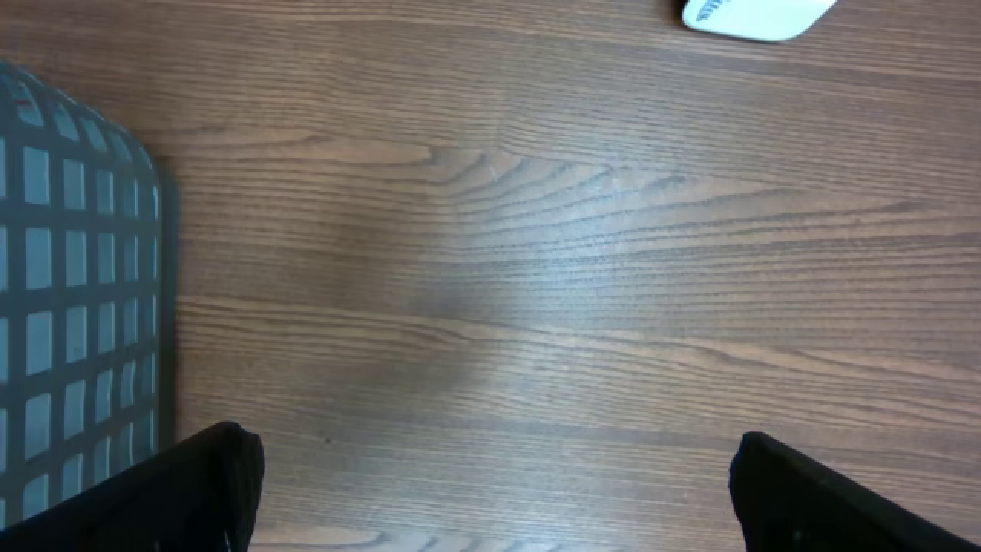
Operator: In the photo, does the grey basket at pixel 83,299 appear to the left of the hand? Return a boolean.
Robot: true
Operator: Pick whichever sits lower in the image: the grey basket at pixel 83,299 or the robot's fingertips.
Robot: the robot's fingertips
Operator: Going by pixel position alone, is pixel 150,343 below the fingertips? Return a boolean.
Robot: false
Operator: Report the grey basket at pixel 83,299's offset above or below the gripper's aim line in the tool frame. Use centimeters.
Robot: down by 4.1
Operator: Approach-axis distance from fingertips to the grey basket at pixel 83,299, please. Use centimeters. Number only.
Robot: 13.6
